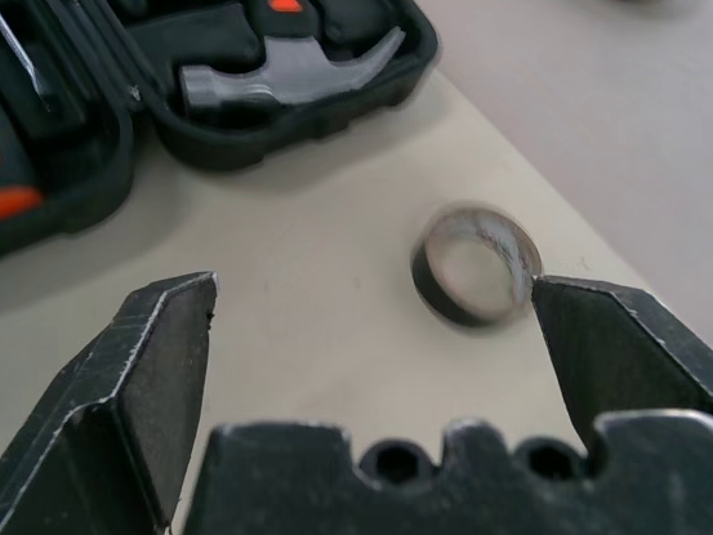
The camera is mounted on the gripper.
pixel of the roll - (475, 268)
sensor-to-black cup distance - Not in this picture
